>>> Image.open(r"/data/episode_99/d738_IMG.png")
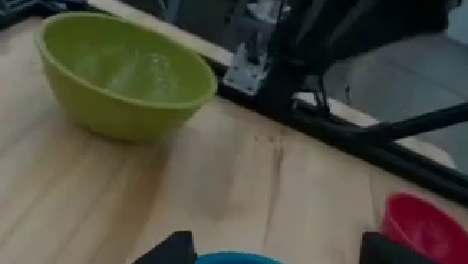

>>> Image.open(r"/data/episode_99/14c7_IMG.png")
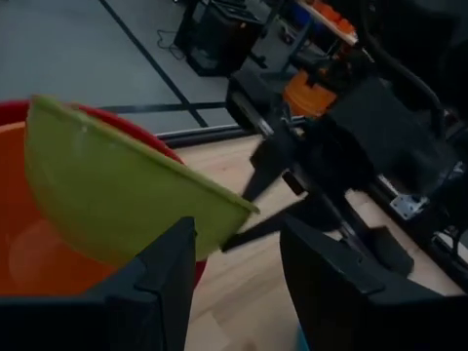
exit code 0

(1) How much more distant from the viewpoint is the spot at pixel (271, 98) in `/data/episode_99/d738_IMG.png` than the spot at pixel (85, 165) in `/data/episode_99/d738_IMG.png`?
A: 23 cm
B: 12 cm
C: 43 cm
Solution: A
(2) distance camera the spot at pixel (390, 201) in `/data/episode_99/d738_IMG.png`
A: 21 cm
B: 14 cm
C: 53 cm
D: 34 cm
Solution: C
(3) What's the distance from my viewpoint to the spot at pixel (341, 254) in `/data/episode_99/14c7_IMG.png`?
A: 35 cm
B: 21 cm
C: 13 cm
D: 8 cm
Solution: D
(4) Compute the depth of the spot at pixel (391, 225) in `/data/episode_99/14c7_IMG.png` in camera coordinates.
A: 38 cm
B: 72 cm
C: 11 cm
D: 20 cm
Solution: B
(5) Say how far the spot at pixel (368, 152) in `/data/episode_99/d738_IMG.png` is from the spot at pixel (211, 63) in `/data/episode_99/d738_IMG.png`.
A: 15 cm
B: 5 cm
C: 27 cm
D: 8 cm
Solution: C
